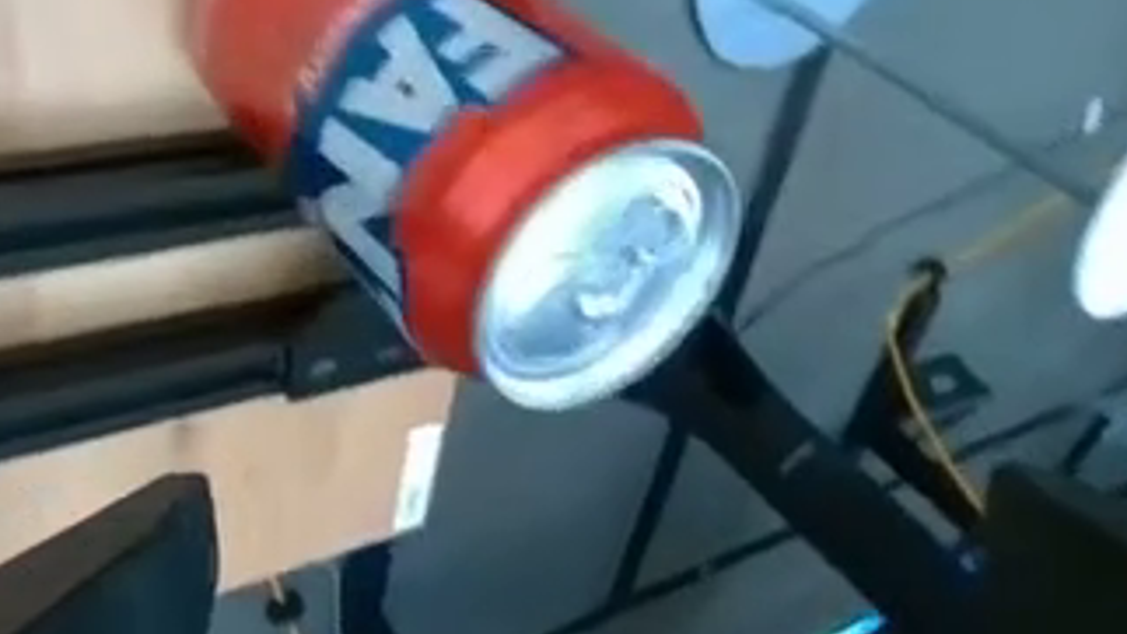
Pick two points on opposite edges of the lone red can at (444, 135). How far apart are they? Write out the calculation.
Physical span ~ 7.3 cm
Edge pixels: (336, 245), (568, 12)
Span in pixels = sqrt((568 - 336)**2 + (245 - 12)**2) = 329 px
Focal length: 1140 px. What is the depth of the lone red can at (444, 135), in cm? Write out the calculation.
Distance = focal length * physical span / span in pixels = 1140 * 7.3 / 329 = 25.3 cm
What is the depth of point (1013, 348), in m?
3.217
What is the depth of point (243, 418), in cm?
38.3
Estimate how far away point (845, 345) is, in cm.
269.5
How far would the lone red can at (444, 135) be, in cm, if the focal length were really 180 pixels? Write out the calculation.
Distance = focal length * physical span / span in pixels = 180 * 7.3 / 329 = 4.0 cm
